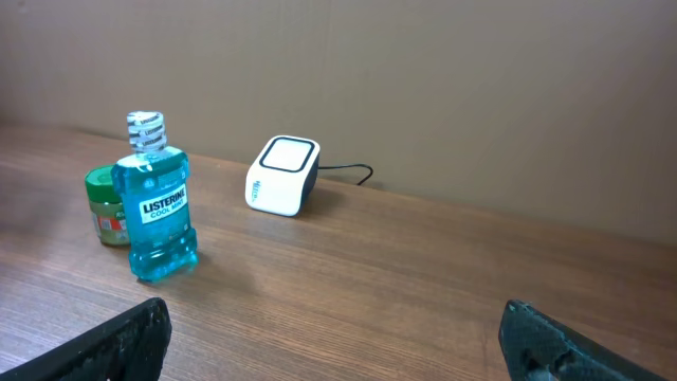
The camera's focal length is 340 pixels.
<question>Is the gripper positioned right of where the mouthwash bottle near x=151, y=174 is?</question>
<answer>Yes.</answer>
<question>How must the mouthwash bottle near x=151, y=174 translate in the camera frame (left/right, up/down, forward/back) to arrive where the green-lidded jar near x=107, y=210 is? Measure in millimeters.</question>
<answer>left 87, down 38, forward 65</answer>
